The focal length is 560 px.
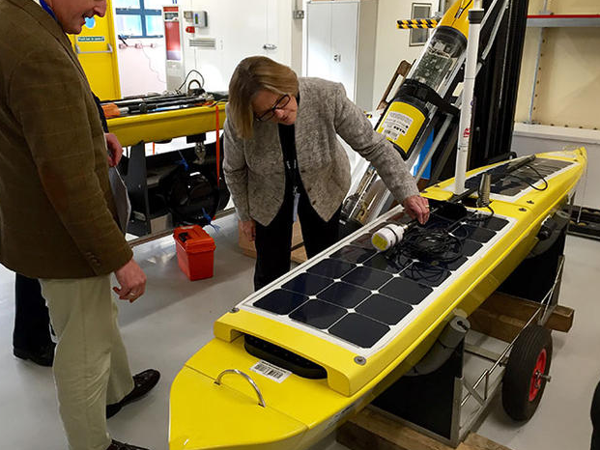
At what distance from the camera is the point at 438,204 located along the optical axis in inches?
90.1

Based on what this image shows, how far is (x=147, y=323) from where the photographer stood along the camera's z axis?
2.85 metres

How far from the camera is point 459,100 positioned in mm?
3678

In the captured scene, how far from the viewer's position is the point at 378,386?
1.49m

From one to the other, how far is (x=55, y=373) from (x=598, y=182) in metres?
3.78

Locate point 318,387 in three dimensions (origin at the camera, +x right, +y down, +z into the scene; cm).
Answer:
(4, 39, 135)

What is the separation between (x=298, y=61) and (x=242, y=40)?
104 cm

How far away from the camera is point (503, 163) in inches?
115

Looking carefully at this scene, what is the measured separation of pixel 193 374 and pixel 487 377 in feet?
3.48

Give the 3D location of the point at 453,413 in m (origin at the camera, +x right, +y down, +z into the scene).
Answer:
(0.48, 0.59, 1.79)

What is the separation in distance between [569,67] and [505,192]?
8.02ft

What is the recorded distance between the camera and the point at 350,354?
1.37m

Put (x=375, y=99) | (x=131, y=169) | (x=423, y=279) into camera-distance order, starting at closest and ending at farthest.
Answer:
1. (x=423, y=279)
2. (x=131, y=169)
3. (x=375, y=99)

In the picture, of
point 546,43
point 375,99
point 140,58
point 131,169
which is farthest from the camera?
point 140,58

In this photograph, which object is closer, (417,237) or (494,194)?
(417,237)

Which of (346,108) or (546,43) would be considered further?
(546,43)

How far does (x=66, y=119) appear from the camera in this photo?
1.32m

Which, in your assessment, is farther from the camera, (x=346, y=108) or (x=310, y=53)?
(x=310, y=53)

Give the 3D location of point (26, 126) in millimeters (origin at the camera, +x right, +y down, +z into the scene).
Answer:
(-638, -231, 1295)

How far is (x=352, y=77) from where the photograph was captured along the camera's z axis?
6733 millimetres

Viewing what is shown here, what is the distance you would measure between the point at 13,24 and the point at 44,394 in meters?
1.61

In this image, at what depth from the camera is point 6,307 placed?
302 cm

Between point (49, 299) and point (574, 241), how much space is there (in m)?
3.49
